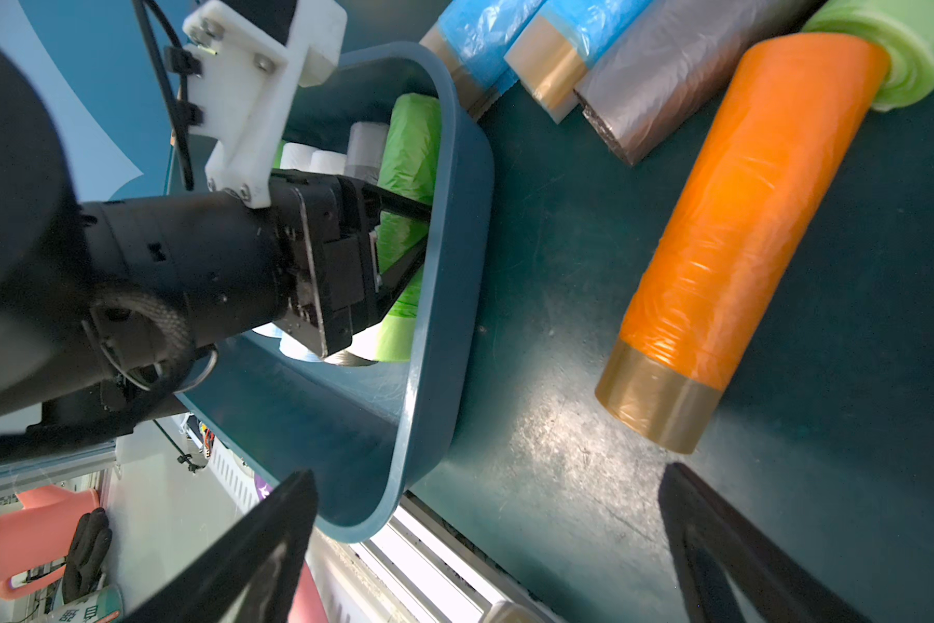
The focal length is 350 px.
If a scanner read the photo column by column starting from the right, which would it reach first: the green roll at (876, 20) or the dark grey roll at (672, 59)?

the green roll

Exchanging the dark grey roll at (672, 59) with the green roll at (876, 20), does the green roll at (876, 20) travel toward the image's left or right side?

left

If this photo were printed as a transparency, would the orange roll at (807, 81) appear on the left or right when viewed face-down?

left

